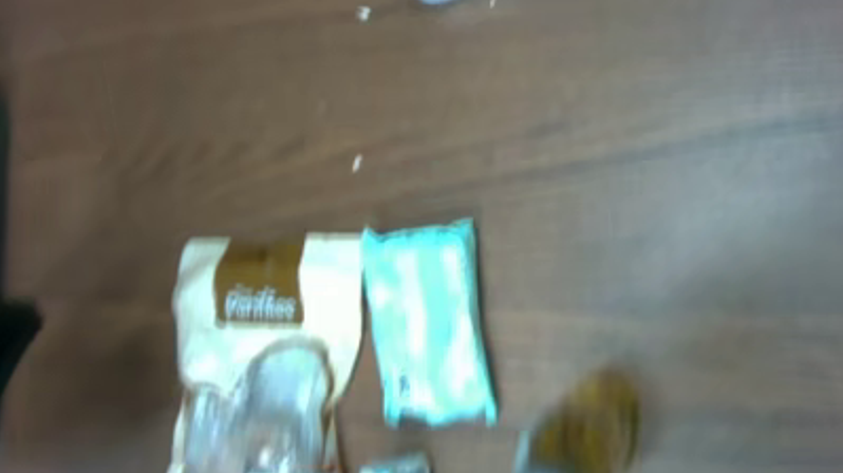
> How long is the packet located at (419, 271) from one end to the other?
(A) 56.1 cm (B) 27.0 cm (C) 13.0 cm
(C)
